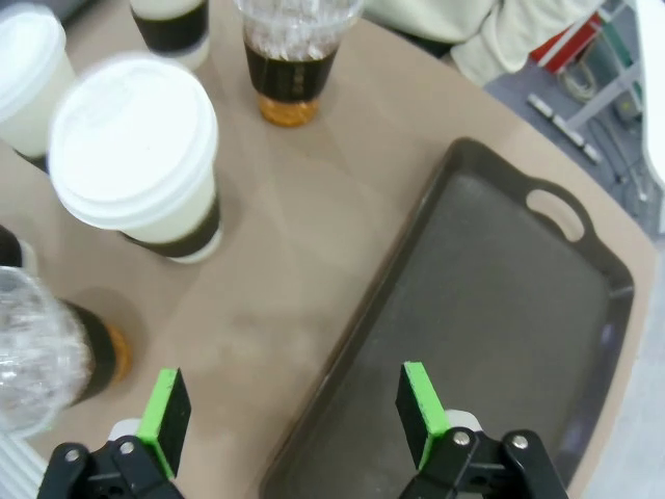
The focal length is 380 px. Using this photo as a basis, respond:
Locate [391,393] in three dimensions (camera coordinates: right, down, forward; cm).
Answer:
(5.0, 11.5, 30.6)

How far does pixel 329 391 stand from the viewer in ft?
0.939

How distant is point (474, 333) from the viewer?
0.329 meters

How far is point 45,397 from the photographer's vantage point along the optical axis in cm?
13.2

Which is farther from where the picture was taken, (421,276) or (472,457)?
(421,276)

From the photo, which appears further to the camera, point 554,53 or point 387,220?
point 554,53

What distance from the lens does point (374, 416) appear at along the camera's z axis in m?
0.299

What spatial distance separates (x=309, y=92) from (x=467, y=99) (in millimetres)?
210

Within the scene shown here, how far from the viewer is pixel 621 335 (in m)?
0.332

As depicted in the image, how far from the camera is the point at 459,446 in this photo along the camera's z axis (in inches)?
3.31

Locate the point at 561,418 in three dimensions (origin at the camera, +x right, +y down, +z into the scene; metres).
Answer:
(0.244, 0.170, 0.324)

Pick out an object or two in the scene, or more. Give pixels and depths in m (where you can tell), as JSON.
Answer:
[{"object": "white cup", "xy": [139, 155], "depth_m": 0.146}, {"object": "clear cup", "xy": [292, 51]}]

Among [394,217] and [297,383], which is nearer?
[297,383]

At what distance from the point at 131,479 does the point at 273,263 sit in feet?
0.826

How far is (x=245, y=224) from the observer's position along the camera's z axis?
1.046ft

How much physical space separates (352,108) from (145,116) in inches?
9.92

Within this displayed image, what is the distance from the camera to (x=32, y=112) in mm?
169

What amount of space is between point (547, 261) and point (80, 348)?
0.419 m
